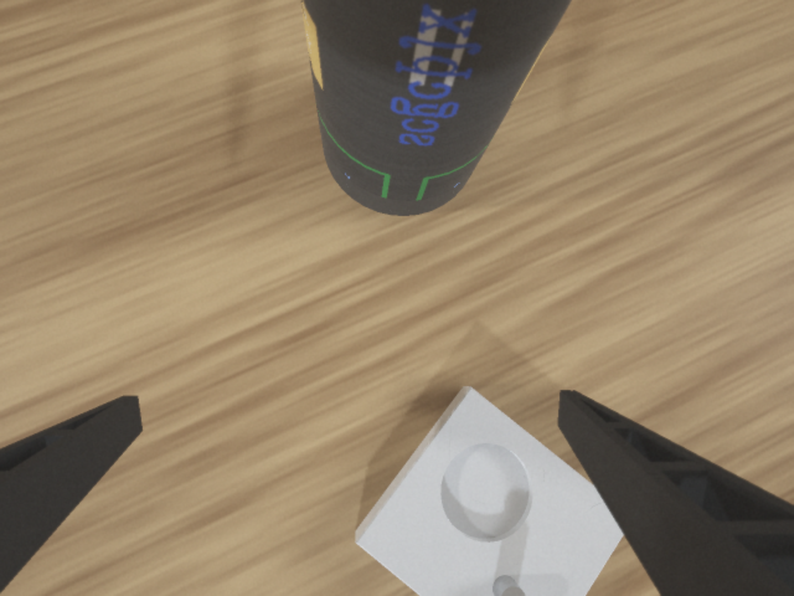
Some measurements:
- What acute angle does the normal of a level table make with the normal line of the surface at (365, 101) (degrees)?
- 90°.
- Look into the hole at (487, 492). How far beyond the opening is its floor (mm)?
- 3 millimetres.
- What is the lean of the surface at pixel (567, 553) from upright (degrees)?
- 90°.
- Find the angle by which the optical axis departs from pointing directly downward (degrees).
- 10°.
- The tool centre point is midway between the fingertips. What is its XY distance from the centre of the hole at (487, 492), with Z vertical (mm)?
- 49 millimetres.
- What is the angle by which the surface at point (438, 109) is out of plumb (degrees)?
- 0°.
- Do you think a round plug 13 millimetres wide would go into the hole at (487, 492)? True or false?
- True.
